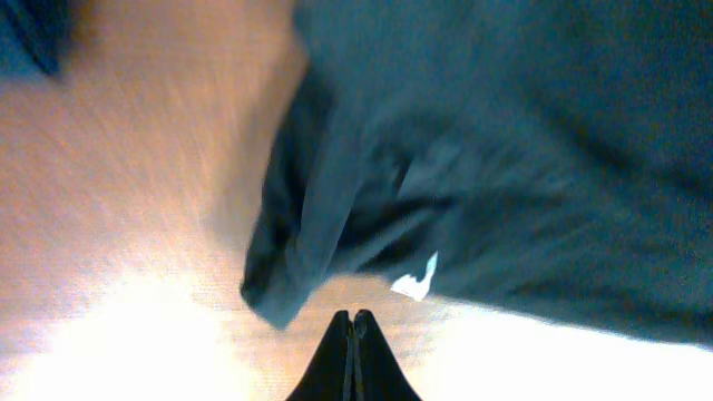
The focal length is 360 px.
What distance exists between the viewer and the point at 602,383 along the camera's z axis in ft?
0.725

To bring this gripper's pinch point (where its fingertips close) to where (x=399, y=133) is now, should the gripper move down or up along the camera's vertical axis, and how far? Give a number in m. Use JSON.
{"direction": "up", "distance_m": 0.068}

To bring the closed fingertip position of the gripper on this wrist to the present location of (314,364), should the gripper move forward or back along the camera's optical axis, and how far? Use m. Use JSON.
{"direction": "back", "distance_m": 0.030}

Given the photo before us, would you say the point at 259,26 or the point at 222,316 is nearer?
the point at 259,26

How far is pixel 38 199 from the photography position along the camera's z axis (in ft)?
0.604

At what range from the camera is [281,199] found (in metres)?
0.184

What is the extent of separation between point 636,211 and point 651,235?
0.017 metres

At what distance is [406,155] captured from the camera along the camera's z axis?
0.182m

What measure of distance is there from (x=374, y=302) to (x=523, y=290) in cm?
8.4

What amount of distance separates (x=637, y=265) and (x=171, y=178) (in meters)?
0.256

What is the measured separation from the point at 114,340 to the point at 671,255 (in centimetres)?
31.4

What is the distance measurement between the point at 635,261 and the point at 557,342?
0.208ft

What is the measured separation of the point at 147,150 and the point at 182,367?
125 millimetres

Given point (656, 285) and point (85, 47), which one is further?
point (656, 285)

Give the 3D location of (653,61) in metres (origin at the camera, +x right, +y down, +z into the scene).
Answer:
(0.147, -0.069, 0.178)

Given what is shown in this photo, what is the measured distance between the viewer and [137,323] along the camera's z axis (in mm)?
202

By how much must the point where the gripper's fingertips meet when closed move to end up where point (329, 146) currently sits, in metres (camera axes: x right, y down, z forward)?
(-0.013, -0.060, 0.080)

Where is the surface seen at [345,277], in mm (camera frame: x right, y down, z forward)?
(-7, 42, 200)

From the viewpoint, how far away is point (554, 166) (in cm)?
18.6

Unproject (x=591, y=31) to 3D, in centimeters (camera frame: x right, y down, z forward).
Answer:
(11.3, -8.2, 17.4)

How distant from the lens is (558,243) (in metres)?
0.196

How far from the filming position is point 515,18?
0.170m

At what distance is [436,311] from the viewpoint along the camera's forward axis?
20.6cm

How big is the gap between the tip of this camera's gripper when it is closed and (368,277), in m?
0.105

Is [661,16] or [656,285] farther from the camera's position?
[656,285]
